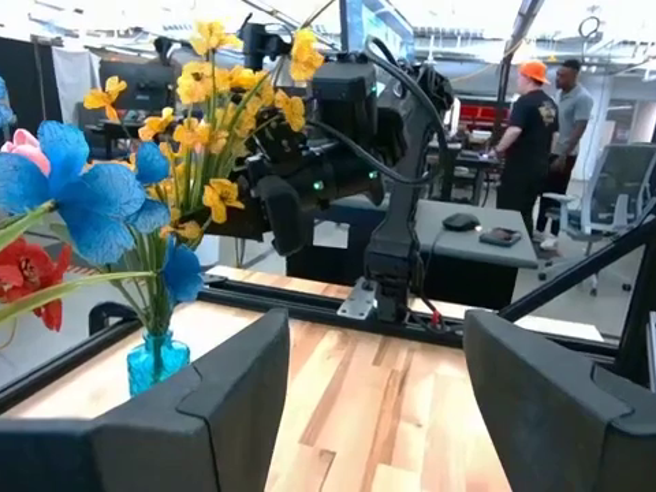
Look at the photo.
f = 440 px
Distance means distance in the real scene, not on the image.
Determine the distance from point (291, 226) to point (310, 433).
253 millimeters

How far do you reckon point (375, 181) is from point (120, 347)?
443 millimeters

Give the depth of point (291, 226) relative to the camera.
364 millimeters

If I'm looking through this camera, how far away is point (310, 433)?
484 millimeters

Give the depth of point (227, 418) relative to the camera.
65 millimeters

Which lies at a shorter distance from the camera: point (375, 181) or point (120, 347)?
Point (375, 181)

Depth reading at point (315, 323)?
745 millimeters

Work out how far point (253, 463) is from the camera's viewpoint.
78 millimeters

